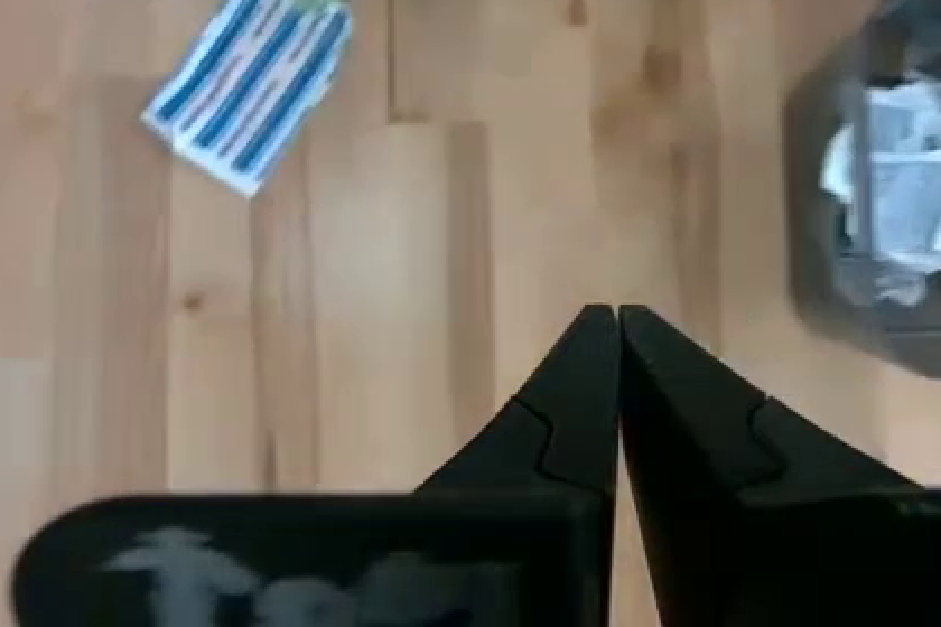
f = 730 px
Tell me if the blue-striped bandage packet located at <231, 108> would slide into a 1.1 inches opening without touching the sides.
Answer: No.
